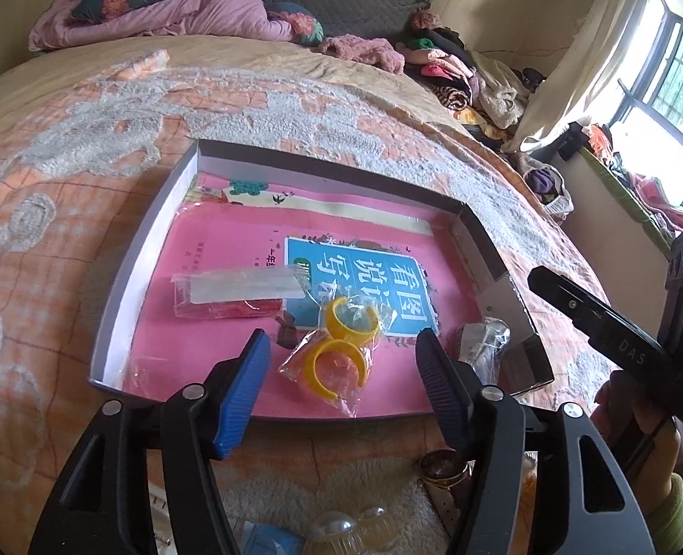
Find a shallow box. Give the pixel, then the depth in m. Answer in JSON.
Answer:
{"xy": [150, 245], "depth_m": 0.164}

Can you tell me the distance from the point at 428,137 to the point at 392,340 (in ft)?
1.790

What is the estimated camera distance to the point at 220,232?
215mm

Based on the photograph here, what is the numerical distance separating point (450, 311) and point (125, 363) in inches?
9.73

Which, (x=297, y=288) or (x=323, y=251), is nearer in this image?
(x=297, y=288)

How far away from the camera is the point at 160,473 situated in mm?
102

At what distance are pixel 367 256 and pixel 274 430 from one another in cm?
16.1

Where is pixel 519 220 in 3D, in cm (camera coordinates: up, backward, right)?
(9.9, -45.6, 32.2)

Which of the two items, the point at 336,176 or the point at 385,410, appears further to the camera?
the point at 336,176

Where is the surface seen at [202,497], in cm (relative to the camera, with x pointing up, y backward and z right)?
(-4.4, -4.1, -2.7)

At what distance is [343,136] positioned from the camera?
1.321 ft

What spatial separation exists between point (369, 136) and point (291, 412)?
1.476 feet

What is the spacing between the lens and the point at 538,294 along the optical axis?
0.161m

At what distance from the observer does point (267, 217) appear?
0.245 meters

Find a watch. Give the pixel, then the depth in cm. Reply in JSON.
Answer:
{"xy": [442, 472], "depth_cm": 14.4}

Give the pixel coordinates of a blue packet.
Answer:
(270, 548)

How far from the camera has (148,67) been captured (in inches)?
15.68

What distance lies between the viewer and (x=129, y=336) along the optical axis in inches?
5.35

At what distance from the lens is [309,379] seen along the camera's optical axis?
0.513 ft

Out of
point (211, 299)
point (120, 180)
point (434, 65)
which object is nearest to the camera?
point (211, 299)
